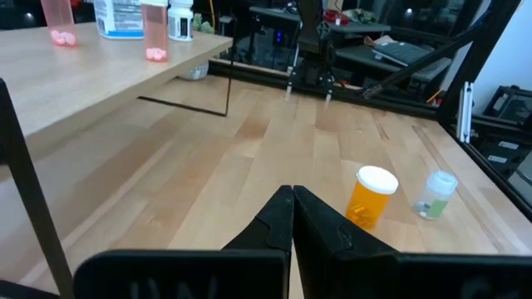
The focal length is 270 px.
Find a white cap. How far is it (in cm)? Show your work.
Position in the image: (376, 178)
Opposite edges: (359, 170), (395, 189)
Span in the image = √((395 − 359)² + (189 − 170)²) = 41 px
True span ≈ 4.5 cm
Depth = focal length × true span ÷ span in the image = 270 × 4.5 ÷ 41 = 29.6 cm
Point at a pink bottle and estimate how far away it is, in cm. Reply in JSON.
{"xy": [63, 25], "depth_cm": 29.2}
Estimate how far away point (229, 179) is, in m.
0.395
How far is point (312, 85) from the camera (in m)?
0.704
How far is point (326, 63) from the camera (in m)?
0.675
